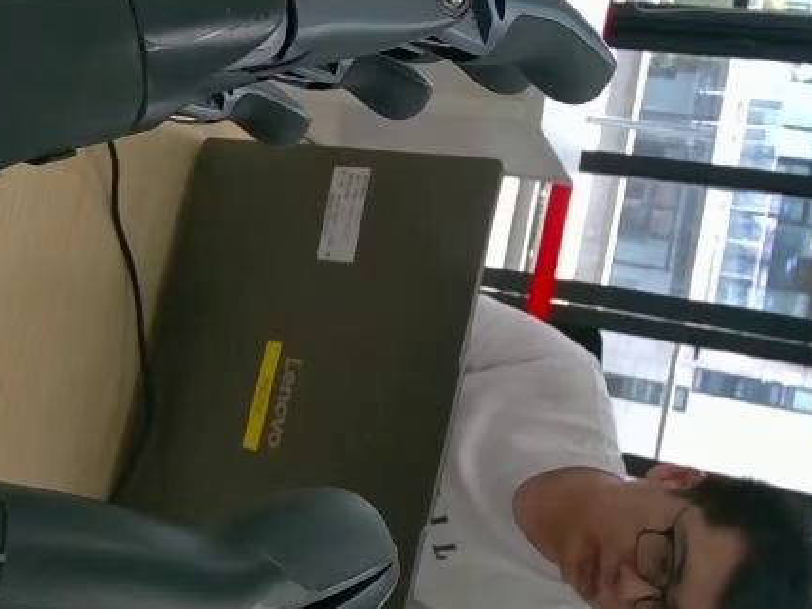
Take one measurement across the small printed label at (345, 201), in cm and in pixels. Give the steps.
Physical size ≈ 5.3 cm
Edge pixels: (334, 260), (352, 167)
Apparent size = √((352 - 334)² + (260 - 167)²) = 95 px
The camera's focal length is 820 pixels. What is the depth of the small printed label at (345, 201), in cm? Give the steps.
Depth = focal length · physical size / apparent size = 820 · 5.3 / 95 = 45.7 cm
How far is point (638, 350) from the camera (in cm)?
210.2
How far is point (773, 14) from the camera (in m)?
1.99
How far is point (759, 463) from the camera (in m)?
1.97
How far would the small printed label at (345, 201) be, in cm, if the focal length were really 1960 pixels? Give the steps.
Depth = focal length · physical size / apparent size = 1960 · 5.3 / 95 = 109.3 cm
